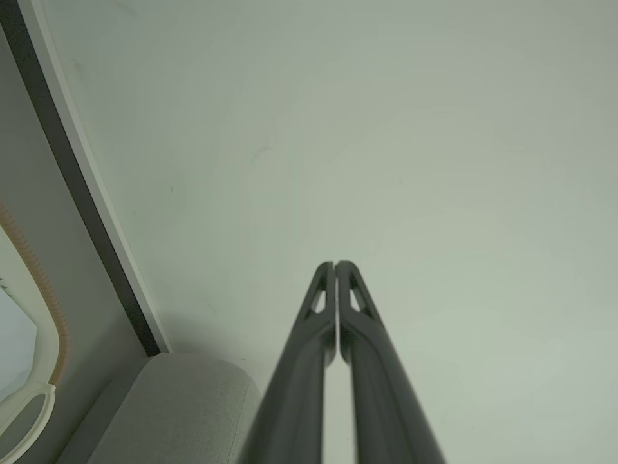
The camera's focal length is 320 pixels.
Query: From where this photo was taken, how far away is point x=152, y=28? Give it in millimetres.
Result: around 475 millimeters
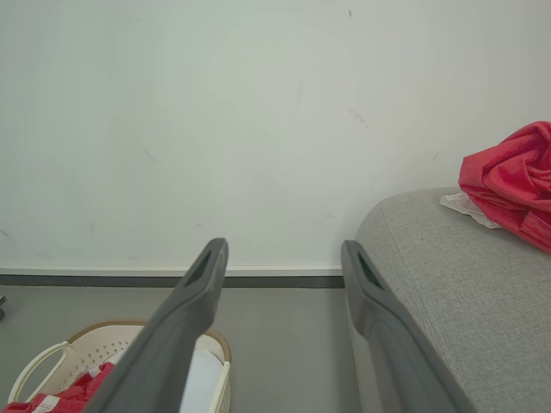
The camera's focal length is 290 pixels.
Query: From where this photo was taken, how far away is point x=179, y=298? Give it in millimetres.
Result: around 80 millimeters
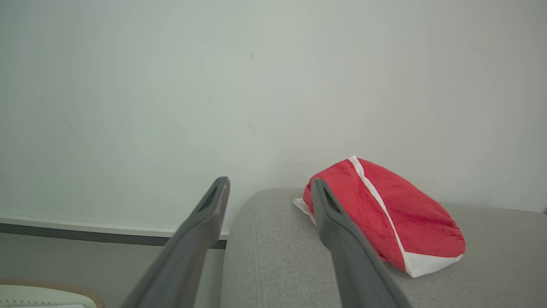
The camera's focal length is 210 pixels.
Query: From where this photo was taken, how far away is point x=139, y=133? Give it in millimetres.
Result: around 509 millimeters
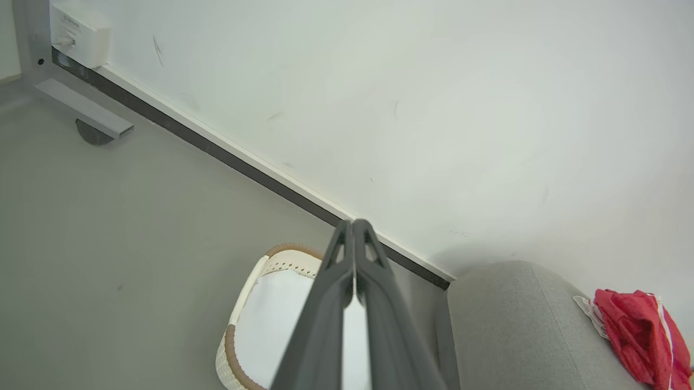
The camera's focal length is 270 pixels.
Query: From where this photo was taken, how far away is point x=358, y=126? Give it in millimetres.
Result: around 597 millimeters
